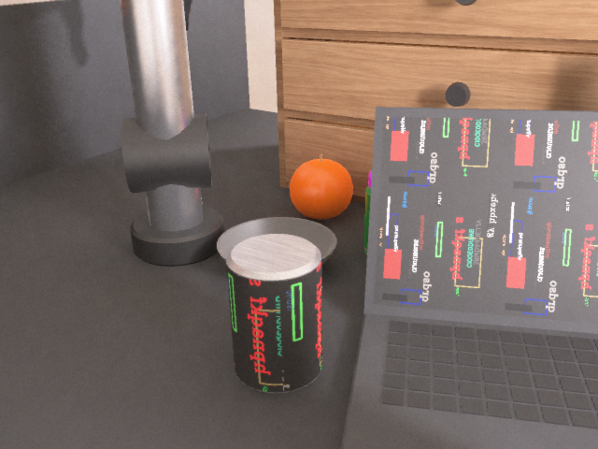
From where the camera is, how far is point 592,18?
60.8 cm

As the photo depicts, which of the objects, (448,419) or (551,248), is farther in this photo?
(551,248)

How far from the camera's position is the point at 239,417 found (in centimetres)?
46.0

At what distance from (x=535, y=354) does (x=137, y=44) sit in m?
0.47

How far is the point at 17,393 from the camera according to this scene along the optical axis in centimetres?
48.9

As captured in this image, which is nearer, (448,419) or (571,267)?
(448,419)

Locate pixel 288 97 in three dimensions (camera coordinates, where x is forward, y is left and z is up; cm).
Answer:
(82.8, 1.5, 17.3)

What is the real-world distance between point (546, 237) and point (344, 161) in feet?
1.11

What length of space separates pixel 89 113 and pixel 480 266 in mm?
755

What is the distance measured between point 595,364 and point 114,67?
2.912ft

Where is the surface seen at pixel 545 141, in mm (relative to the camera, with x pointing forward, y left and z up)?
(531, -214, 72)

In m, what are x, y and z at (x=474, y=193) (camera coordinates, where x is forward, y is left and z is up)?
(0.543, -0.156, 0.028)

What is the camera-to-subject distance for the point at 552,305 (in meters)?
0.53

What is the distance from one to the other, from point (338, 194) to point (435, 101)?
160 mm

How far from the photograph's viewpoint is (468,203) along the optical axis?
0.54 m

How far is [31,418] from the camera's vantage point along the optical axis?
1.516 ft

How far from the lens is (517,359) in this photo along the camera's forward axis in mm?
497

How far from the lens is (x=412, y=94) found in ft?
2.41

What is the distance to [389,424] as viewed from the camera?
1.421 ft

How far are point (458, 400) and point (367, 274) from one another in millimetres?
149
